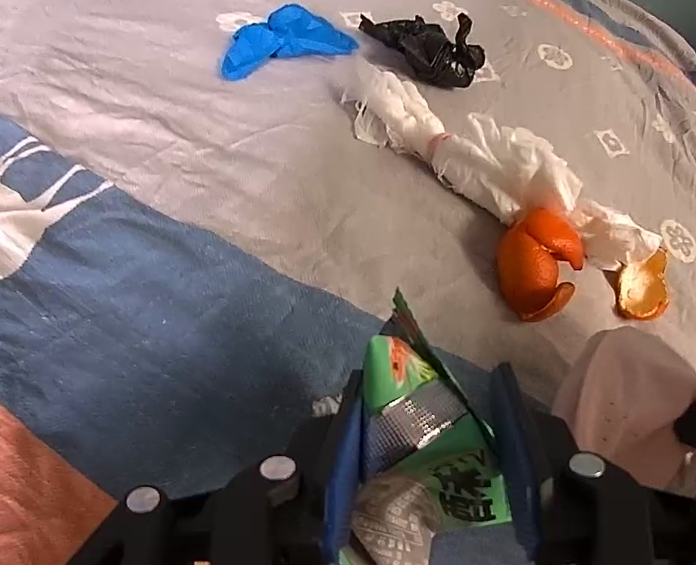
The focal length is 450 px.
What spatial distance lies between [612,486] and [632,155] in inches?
16.77

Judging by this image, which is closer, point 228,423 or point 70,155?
point 228,423

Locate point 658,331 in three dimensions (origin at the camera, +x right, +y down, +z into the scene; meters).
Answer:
(0.209, 0.035, 0.257)

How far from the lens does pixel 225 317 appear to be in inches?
7.71

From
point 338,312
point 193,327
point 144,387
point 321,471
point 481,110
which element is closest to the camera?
point 321,471

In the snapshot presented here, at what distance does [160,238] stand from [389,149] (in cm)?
16.1

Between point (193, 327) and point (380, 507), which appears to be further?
point (193, 327)

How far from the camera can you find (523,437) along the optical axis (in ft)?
0.278

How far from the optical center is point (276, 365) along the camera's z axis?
0.618ft

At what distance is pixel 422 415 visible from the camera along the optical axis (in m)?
0.104

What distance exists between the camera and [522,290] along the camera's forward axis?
230mm

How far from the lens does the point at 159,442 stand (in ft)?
0.516

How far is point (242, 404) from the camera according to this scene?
0.575 feet

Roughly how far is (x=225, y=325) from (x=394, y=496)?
0.112 meters

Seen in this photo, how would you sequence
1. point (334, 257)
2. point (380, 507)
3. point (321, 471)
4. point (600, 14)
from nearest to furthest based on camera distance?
point (321, 471), point (380, 507), point (334, 257), point (600, 14)

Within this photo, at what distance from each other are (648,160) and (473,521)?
433mm

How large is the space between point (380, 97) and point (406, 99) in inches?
0.81

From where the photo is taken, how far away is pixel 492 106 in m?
0.363

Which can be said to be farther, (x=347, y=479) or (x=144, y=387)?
(x=144, y=387)

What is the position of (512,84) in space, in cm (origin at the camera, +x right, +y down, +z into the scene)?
(15.5, -19.6, 39.3)

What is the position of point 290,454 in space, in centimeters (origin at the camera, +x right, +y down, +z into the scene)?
(-1.3, 3.6, 9.1)

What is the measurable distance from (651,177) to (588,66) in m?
0.177

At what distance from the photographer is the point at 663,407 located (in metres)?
0.147
